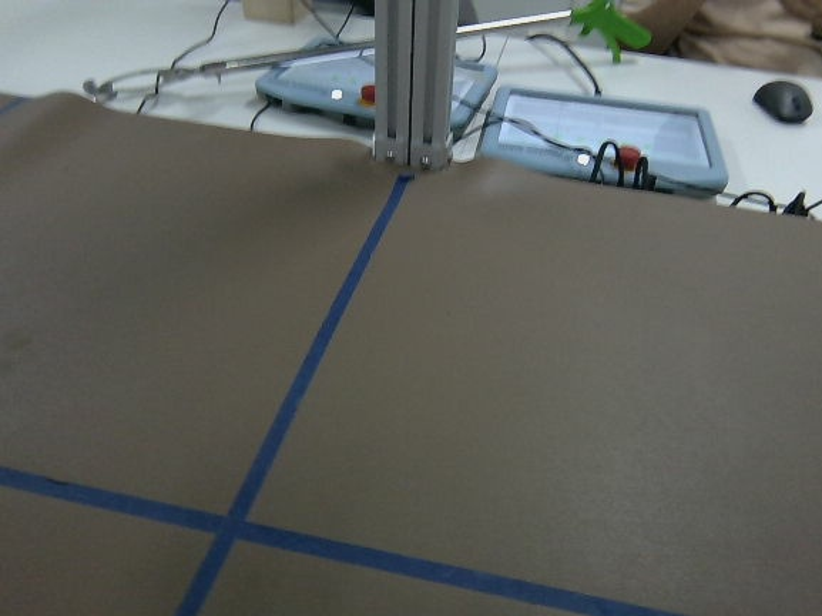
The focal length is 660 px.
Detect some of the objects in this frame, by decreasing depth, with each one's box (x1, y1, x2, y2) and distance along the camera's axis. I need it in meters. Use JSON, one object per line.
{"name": "green plastic hand", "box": [570, 0, 652, 63], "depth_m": 1.057}
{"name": "black computer mouse", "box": [754, 80, 813, 124], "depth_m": 0.985}
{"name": "aluminum profile post", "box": [375, 0, 459, 170], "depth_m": 0.514}

